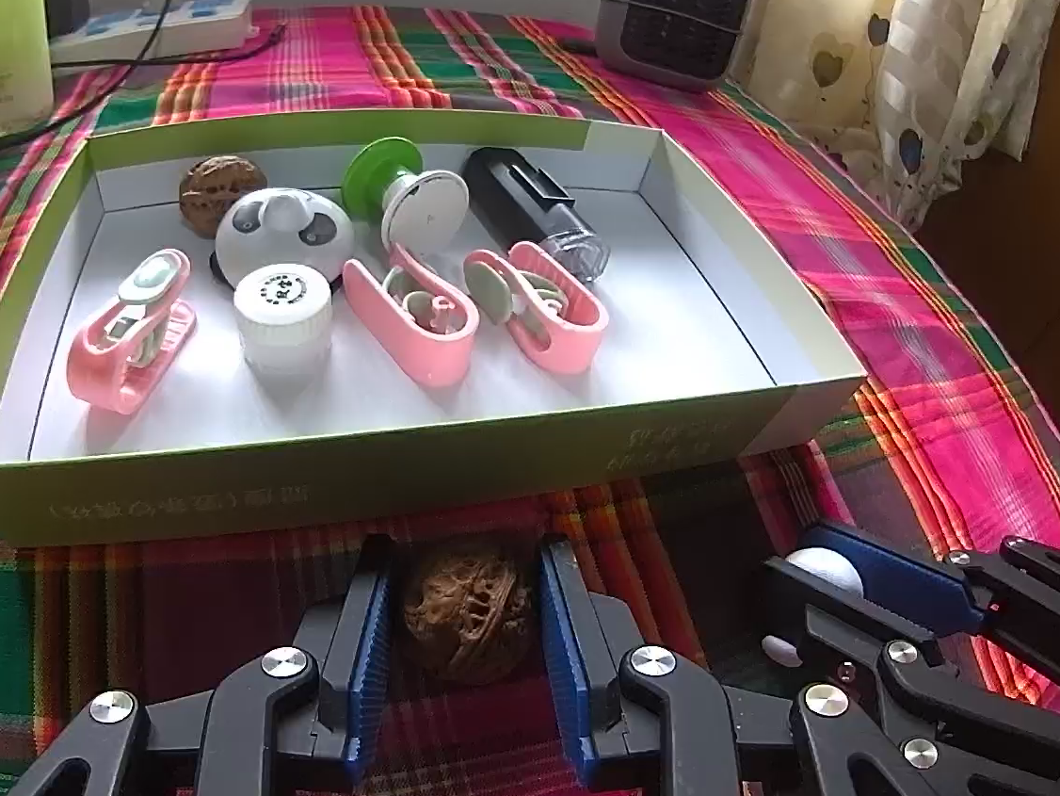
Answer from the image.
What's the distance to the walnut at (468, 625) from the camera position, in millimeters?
99 millimeters.

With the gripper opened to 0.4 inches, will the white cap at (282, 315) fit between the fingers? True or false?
False.

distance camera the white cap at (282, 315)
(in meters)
0.143 meters.

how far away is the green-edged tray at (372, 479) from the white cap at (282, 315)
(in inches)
2.1 inches.

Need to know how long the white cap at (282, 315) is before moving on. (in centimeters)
3.6 centimeters.

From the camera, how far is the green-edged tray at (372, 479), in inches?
4.6 inches.

